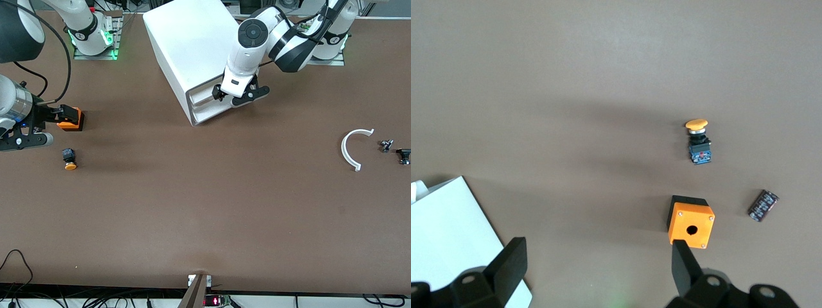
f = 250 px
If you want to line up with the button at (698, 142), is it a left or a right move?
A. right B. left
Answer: A
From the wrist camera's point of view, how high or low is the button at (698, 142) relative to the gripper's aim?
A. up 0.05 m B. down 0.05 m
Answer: A
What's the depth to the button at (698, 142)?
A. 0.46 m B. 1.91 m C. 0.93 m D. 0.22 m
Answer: A
